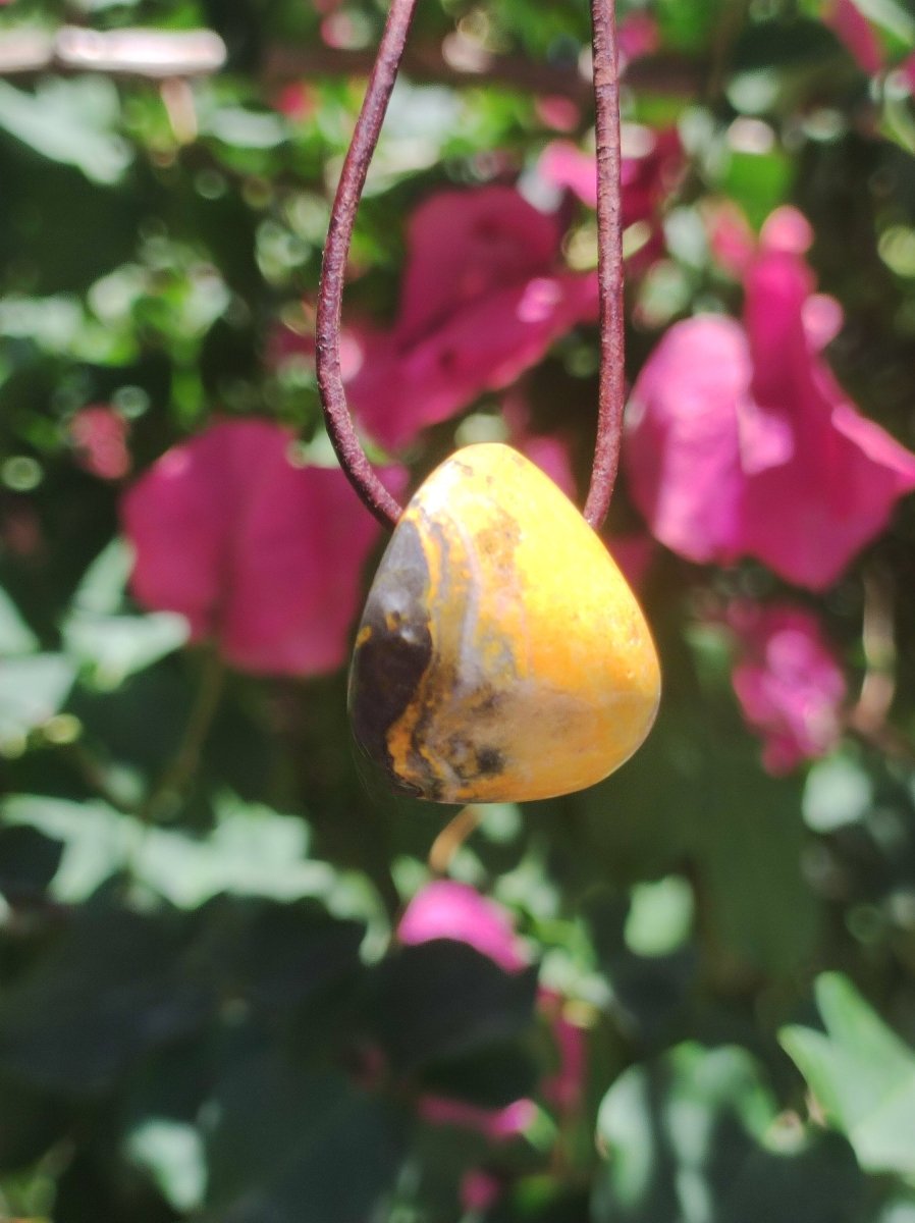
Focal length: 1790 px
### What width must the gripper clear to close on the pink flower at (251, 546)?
roughly 3.6 cm

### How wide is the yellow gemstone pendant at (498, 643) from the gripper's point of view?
roughly 2.5 cm

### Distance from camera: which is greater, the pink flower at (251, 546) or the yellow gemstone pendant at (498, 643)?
the pink flower

